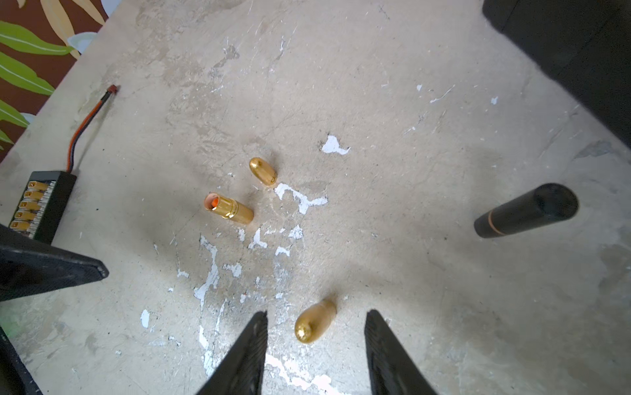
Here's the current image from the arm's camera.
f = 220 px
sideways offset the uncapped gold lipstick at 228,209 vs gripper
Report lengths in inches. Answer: 3.2 left
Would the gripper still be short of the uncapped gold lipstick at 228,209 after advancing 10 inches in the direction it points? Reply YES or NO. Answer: NO
